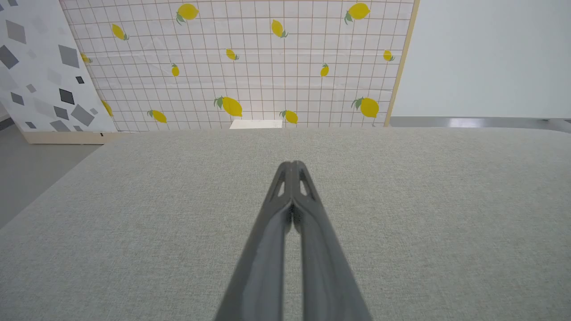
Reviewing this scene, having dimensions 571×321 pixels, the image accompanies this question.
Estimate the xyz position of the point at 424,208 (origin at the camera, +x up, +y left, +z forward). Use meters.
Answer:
(-0.069, -0.171, 0.262)

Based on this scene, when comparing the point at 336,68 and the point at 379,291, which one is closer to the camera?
the point at 379,291

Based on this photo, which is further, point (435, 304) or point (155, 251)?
point (155, 251)

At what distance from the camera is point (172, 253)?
227 millimetres

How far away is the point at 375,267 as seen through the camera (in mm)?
209

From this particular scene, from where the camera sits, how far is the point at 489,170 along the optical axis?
31.8 cm

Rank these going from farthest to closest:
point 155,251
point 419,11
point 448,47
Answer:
1. point 448,47
2. point 419,11
3. point 155,251

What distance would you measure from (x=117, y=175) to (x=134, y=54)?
2.387ft

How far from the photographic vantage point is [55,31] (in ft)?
2.57

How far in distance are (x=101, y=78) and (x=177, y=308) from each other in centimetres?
107.9

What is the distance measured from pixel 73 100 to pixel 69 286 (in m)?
1.12

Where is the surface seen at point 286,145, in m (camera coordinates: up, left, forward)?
(0.013, -0.004, 0.390)

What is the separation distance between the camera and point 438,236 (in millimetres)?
231

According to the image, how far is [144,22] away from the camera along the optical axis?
0.77 meters

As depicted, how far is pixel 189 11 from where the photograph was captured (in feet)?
2.47

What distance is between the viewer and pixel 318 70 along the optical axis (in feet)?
2.82

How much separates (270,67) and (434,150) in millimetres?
669

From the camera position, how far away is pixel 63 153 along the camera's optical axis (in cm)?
104.5

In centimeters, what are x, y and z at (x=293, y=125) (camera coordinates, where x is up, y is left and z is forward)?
(12.7, -4.2, 100.5)

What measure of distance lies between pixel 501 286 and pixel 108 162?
0.56 meters

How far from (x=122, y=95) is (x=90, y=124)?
0.28 metres

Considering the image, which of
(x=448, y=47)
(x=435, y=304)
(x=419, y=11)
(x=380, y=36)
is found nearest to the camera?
(x=435, y=304)

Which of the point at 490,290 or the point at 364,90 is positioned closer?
the point at 490,290
